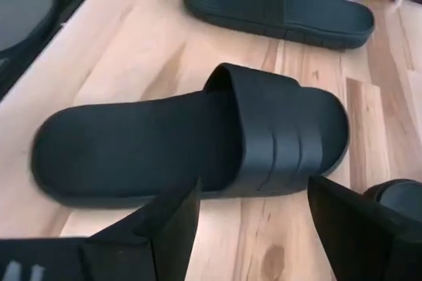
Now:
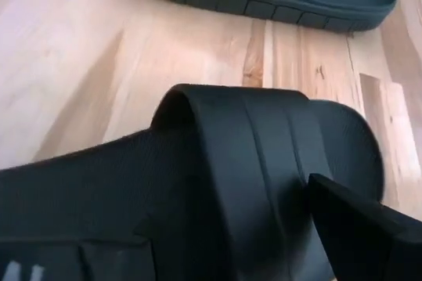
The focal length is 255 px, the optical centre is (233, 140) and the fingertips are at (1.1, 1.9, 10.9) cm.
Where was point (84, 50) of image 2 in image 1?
[162, 52]
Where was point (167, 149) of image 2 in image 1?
[212, 101]
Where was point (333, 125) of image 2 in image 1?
[318, 103]
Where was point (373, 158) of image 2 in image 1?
[343, 125]
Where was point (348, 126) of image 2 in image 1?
[328, 104]
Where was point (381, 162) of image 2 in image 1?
[348, 128]
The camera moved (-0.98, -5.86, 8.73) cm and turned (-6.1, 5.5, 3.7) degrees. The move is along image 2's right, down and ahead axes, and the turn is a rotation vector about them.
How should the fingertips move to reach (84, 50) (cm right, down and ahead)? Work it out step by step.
Same point in image 1: (162, 52)
Lens distortion: small
With the camera's turn undone = (162, 52) rotated by (6.1, -5.5, -3.7) degrees = (124, 23)
Parallax in x = 124 - 84 = 40 px
Pixels from centre = 124 - 233 = -109 px
Depth = (focal length * move right - pixels from centre * move ahead) / parallax = (255 * (-0.98) - (-109) * 8.73) / 40 = (-249.9 - (-951.57)) / 40 = 701.67 / 40 = 17.5 cm
Right of the camera = (x - centre x) * depth / focal length = (84 - 233) * 17.5 / 255 = -10.2 cm
Down from the camera = (y - centre y) * depth / focal length = (50 - 140) * 17.5 / 255 = -6.2 cm
From the fingertips = (right, down, depth) - fingertips = (-10.2, -6.2, 17.5) - (1.1, 1.9, 10.9) = (-11.3, -8.1, 6.6) cm
If I closed now, would that point be between the fingertips? no
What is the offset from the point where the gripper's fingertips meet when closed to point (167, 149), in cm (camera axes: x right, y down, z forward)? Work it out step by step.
Same point in image 1: (212, 101)
Lens distortion: small
With the camera's turn undone = (212, 101) rotated by (6.1, -5.5, -3.7) degrees = (183, 74)
Parallax in y = 74 - 149 = -75 px
Pixels from centre = 74 - 140 = -66 px
Depth = (focal length * move down - pixels from centre * move ahead) / parallax = (255 * (-5.86) - (-66) * 8.73) / (-75) = (-1494.3 - (-576.18)) / (-75) = -918.12 / (-75) = 12.2 cm
Right of the camera = (x - centre x) * depth / focal length = (167 - 233) * 12.2 / 255 = -3.2 cm
Down from the camera = (y - centre y) * depth / focal length = (149 - 140) * 12.2 / 255 = 0.4 cm
From the fingertips = (right, down, depth) - fingertips = (-3.2, 0.4, 12.2) - (1.1, 1.9, 10.9) = (-4.3, -1.5, 1.3) cm
If I closed now, would that point be between the fingertips? no
